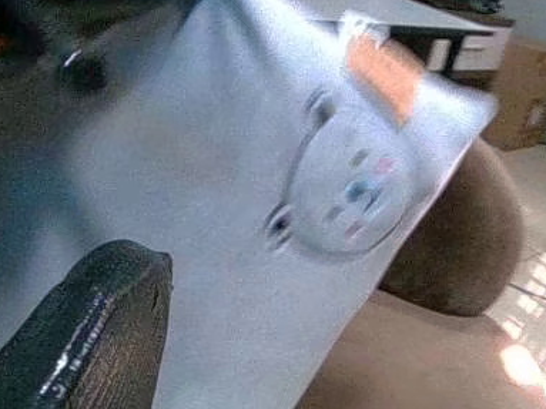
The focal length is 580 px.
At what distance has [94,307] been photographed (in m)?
0.074

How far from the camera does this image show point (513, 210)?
2.762 ft

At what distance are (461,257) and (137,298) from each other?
828mm

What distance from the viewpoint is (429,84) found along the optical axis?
1.075 ft

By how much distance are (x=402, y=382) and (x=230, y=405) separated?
432 millimetres

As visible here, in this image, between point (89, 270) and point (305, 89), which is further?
point (305, 89)

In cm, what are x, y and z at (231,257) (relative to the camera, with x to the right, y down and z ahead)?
(-2.1, 2.7, 29.5)

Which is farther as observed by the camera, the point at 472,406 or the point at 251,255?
the point at 472,406

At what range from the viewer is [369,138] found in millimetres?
297

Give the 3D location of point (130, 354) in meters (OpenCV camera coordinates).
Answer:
(-0.020, 0.021, 0.082)

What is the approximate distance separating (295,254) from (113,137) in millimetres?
108

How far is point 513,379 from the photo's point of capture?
2.512ft

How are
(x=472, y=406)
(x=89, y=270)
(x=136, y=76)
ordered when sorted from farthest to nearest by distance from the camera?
(x=472, y=406) → (x=136, y=76) → (x=89, y=270)

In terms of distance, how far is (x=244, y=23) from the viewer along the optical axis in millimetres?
259

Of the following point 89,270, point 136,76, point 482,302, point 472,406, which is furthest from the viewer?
point 482,302

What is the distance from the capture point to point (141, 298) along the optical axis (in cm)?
8.5

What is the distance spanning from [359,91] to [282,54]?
4.7cm

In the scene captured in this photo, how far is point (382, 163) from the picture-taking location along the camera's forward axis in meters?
0.303

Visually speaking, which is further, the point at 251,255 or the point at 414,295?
the point at 414,295

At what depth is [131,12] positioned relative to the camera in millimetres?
236

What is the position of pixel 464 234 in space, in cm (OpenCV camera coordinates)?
(28.5, 4.5, 84.3)

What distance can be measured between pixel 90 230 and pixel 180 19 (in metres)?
0.105
